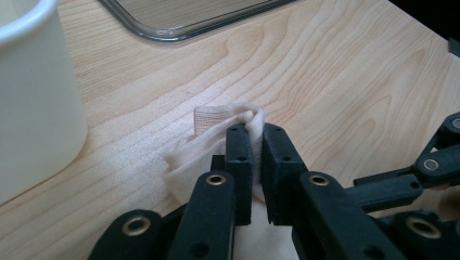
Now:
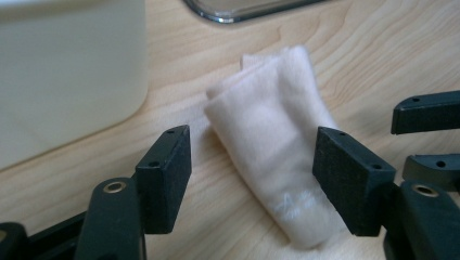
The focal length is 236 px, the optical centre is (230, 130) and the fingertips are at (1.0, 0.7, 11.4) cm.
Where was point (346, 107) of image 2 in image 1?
[300, 116]
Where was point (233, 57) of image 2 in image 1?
[182, 78]
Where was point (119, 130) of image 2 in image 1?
[57, 182]
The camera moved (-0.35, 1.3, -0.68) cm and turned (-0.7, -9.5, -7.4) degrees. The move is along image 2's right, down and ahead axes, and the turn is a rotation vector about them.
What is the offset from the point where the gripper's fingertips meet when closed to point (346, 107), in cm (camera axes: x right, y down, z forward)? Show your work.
Same point in image 1: (300, 116)
Lens distortion: small
Corrected for the turn = (300, 116) rotated by (0.7, 9.5, 7.4) degrees = (347, 124)
Disparity in y = 124 - 107 = 17 px
Pixels from centre = 124 - 130 = -6 px
Depth = (focal length · move down - pixels from centre · move ahead) / disparity = (236 · 1.3 - (-6) · (-0.68)) / 17 = (306.8 - 4.08) / 17 = 302.72 / 17 = 17.8 cm
Right of the camera = (x - centre x) · depth / focal length = (346 - 230) · 17.8 / 236 = 8.7 cm
Down from the camera = (y - centre y) · depth / focal length = (107 - 130) · 17.8 / 236 = -1.7 cm
From the fingertips = (right, down, depth) - fingertips = (8.7, -1.7, 17.8) - (1.0, 0.7, 11.4) = (7.7, -2.4, 6.4) cm
If I closed now, would that point be between the fingertips? no
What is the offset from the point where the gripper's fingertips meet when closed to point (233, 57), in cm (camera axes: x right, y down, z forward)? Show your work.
Same point in image 1: (182, 78)
Lens distortion: small
Corrected for the turn = (182, 78) rotated by (0.7, 9.5, 7.4) degrees = (229, 73)
Disparity in y = 73 - 57 = 16 px
Pixels from centre = 73 - 130 = -57 px
Depth = (focal length · move down - pixels from centre · move ahead) / disparity = (236 · 1.3 - (-57) · (-0.68)) / 16 = (306.8 - 38.76) / 16 = 268.04 / 16 = 16.8 cm
Right of the camera = (x - centre x) · depth / focal length = (233 - 230) · 16.8 / 236 = 0.2 cm
Down from the camera = (y - centre y) · depth / focal length = (57 - 130) · 16.8 / 236 = -5.2 cm
From the fingertips = (right, down, depth) - fingertips = (0.2, -5.2, 16.8) - (1.0, 0.7, 11.4) = (-0.8, -5.9, 5.4) cm
If I closed now, would that point be between the fingertips? no
